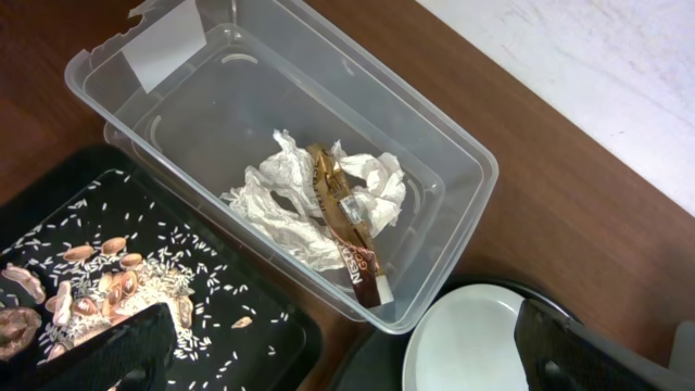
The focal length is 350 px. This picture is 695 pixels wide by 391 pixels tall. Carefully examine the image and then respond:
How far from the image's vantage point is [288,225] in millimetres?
338

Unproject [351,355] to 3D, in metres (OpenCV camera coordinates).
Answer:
(0.003, 0.153, 0.338)

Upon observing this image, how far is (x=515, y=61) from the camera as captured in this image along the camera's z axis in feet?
1.587

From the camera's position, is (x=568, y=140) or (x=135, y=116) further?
(x=568, y=140)

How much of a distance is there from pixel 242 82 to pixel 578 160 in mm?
454

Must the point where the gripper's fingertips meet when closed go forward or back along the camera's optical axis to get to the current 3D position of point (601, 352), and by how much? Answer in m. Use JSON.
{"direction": "back", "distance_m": 0.030}

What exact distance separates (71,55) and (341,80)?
27.5cm

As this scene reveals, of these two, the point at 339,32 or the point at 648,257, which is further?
the point at 648,257

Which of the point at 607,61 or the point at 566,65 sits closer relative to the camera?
the point at 607,61

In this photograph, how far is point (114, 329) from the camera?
0.248 feet

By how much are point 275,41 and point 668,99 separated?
0.461 m

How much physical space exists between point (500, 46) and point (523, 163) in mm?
165

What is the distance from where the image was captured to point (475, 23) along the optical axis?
1.557ft

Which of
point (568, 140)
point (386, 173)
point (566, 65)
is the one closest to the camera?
point (386, 173)

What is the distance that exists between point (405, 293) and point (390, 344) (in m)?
0.083

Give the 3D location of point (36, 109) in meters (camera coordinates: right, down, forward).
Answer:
(-0.297, -0.083, 0.332)

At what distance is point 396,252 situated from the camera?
1.250 ft

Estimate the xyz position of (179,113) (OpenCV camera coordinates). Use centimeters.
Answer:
(-17.4, -8.6, 36.2)

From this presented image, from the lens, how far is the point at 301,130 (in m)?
0.389

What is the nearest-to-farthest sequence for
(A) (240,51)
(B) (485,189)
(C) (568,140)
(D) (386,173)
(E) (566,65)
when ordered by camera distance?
(B) (485,189) → (D) (386,173) → (A) (240,51) → (E) (566,65) → (C) (568,140)

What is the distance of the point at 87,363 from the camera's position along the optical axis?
2.54 inches

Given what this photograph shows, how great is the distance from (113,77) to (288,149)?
159mm

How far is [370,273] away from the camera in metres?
0.318

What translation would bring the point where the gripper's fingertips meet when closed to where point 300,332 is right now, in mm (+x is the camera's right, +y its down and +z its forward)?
(-45, 96, 240)

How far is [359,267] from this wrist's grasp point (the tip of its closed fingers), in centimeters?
23.4

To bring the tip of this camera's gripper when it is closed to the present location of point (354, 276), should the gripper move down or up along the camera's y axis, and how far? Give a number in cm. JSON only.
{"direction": "down", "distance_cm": 4.1}

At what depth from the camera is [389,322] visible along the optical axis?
26.7cm
